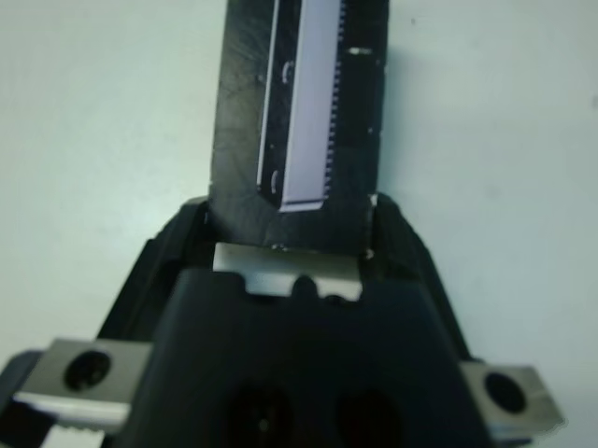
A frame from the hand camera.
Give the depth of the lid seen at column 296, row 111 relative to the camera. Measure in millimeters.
94
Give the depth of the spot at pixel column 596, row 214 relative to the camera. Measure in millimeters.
105
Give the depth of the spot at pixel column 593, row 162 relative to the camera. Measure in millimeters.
110
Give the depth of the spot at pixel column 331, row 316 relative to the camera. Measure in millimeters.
51
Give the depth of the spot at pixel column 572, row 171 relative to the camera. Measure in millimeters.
110
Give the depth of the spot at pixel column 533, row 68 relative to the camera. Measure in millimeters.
121
